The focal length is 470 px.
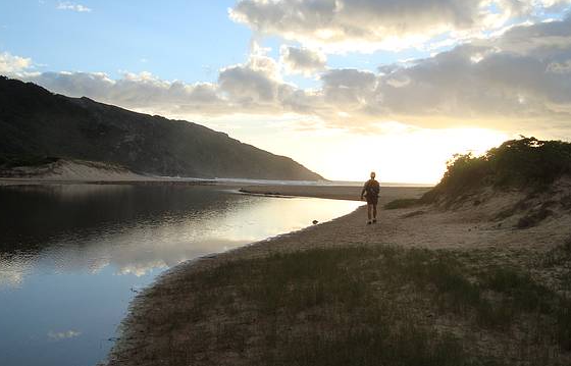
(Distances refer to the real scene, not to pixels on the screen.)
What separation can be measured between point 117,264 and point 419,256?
37.1 feet

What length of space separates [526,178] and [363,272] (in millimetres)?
14531

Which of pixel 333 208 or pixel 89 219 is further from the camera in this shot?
pixel 333 208

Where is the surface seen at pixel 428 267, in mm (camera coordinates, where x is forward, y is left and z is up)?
(12016, -3674, -2172)

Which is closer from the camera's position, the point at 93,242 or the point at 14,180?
the point at 93,242

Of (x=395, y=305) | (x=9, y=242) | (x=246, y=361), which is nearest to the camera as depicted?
(x=246, y=361)

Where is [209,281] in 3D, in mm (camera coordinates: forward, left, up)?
(13966, 2228, -2911)

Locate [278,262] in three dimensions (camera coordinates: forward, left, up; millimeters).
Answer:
(15574, 214, -2621)

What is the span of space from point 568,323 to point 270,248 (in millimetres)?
14036

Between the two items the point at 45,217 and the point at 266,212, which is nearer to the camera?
the point at 45,217

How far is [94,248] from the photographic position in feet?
70.3

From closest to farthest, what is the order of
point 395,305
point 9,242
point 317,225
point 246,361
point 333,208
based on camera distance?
point 246,361 → point 395,305 → point 9,242 → point 317,225 → point 333,208

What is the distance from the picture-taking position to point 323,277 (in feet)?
40.7

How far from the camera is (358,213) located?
39141mm

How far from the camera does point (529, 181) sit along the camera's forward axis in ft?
75.1

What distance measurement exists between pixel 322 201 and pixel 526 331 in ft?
180

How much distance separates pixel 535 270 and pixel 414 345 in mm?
5116

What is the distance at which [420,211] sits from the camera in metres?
31.6

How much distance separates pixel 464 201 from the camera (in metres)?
28.0

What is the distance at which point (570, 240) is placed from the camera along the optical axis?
12.4 m

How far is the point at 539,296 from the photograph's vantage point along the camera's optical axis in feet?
29.8

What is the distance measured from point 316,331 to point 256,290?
3.73m

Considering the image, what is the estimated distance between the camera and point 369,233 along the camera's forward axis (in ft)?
73.9
